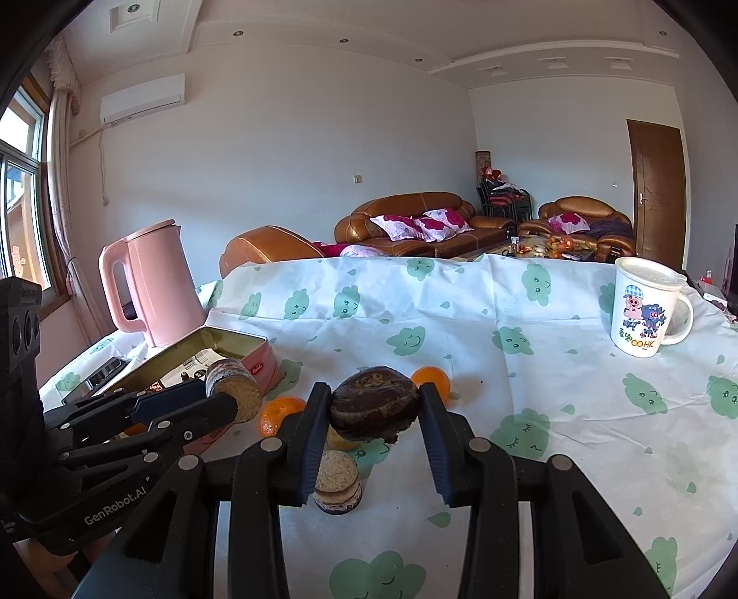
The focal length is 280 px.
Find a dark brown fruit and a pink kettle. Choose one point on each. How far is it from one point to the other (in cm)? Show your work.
Dark brown fruit: at (377, 402), depth ≈ 10.3 cm
Pink kettle: at (170, 310), depth ≈ 41.2 cm
Gap across the image ≈ 36.5 cm
Depth gap = 41.2 − 10.3 = 30.9 cm
Distance = √(gap across the image² + depth gap²) = √(36.5² + 30.9²) = 47.8 cm
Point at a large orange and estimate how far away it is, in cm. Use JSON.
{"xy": [277, 408], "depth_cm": 19.8}
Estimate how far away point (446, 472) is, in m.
0.070
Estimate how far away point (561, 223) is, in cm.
267.4
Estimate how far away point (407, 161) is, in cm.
312.9
